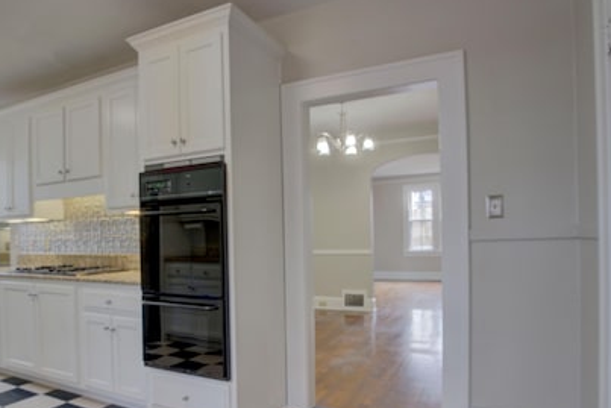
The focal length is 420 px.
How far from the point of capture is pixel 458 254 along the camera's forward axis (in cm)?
248

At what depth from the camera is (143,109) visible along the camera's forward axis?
2616 millimetres

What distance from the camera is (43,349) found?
293cm

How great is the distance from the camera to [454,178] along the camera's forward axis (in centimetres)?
252

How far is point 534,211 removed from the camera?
241 cm

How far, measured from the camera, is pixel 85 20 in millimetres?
2840

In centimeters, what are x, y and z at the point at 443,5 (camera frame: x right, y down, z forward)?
(75, -111, 264)

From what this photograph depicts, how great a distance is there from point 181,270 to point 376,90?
1.62 m

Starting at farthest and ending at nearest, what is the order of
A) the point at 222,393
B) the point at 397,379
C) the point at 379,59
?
the point at 397,379, the point at 379,59, the point at 222,393

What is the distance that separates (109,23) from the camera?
292 centimetres

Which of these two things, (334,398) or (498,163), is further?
(334,398)

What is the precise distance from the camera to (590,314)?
210 cm

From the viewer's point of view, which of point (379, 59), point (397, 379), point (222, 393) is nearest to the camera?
point (222, 393)

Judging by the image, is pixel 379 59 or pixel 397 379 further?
pixel 397 379

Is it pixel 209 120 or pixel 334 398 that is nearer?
pixel 209 120

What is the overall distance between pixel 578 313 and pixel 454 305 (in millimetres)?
561

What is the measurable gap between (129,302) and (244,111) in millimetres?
1431

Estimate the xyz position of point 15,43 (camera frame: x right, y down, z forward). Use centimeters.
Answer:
(-221, -123, 304)

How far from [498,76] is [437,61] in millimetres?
322

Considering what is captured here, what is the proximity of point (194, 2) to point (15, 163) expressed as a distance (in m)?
2.26

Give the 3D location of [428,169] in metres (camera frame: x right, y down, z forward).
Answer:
(2.67, -0.74, 10.16)

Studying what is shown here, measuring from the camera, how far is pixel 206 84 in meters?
2.42

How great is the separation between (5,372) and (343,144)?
455cm
